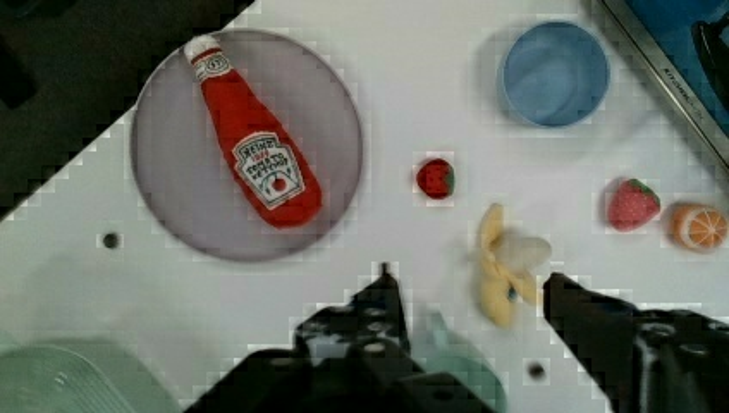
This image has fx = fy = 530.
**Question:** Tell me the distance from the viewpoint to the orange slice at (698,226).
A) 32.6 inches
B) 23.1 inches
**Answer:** B)

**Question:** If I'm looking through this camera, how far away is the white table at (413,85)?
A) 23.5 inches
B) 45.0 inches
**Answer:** A)

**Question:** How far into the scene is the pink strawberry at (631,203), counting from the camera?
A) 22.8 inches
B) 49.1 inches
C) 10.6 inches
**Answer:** A)

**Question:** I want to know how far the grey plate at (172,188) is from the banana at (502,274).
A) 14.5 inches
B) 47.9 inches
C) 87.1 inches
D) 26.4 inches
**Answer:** A)

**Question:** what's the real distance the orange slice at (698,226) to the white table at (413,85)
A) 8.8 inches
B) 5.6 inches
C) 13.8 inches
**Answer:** C)

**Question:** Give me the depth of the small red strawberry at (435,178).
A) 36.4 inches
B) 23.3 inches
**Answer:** B)

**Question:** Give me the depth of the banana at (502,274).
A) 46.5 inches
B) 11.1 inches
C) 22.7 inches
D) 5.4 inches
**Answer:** C)

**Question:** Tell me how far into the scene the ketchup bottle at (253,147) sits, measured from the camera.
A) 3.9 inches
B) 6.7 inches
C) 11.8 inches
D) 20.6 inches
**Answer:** D)

